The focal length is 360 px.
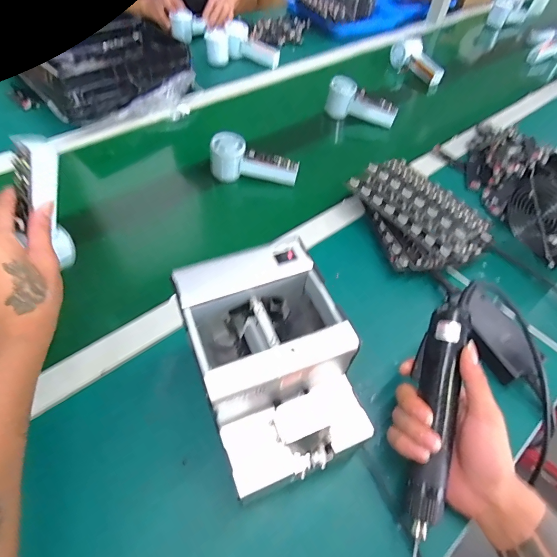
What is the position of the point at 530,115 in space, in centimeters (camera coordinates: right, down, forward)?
(77.5, -50.1, 111.8)

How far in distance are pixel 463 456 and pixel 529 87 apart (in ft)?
4.141

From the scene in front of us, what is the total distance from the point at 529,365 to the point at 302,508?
0.296 metres

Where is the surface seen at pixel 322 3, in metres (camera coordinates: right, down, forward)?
(0.120, -0.740, 0.980)

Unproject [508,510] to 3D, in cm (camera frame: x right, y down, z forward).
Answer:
(19.6, 19.7, 30.9)

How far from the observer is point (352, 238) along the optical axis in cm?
56.1

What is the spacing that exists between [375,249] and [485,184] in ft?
0.878

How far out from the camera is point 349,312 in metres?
0.541

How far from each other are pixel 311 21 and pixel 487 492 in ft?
3.802

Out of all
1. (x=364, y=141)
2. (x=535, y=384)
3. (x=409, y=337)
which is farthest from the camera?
(x=364, y=141)

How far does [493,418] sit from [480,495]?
67 mm

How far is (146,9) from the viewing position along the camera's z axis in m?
0.932

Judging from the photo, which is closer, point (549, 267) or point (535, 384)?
point (535, 384)

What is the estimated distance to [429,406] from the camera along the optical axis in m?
0.334

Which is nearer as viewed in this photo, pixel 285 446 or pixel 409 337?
pixel 285 446

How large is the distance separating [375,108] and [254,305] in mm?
613

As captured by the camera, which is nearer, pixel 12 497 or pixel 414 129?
pixel 12 497

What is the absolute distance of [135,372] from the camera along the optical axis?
0.417m

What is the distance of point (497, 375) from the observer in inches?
16.71

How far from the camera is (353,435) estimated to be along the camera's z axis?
1.006ft

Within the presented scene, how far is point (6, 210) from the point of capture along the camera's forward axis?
335 mm

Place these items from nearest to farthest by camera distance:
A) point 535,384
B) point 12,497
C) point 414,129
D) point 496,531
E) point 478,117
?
1. point 12,497
2. point 496,531
3. point 535,384
4. point 478,117
5. point 414,129

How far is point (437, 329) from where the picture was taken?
369mm
